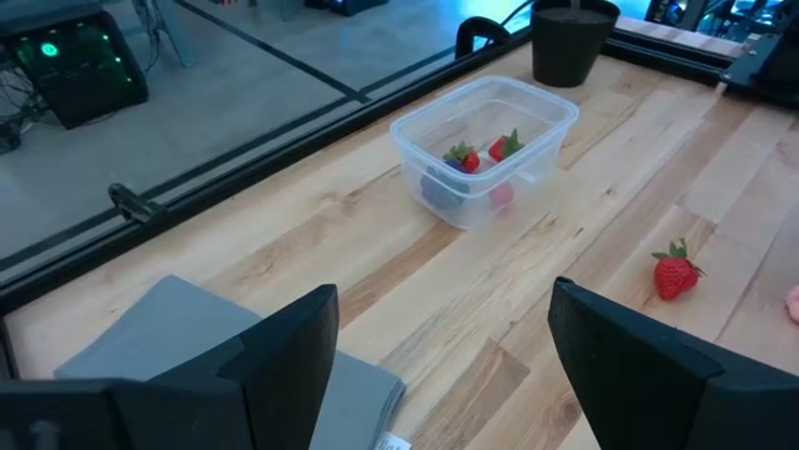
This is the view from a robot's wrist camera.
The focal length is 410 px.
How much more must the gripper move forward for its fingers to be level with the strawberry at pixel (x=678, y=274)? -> That'd be 20.7 cm.
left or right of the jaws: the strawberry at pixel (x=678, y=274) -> My answer: right.
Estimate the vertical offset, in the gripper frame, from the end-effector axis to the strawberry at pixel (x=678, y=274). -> You'd move 9.5 cm down.
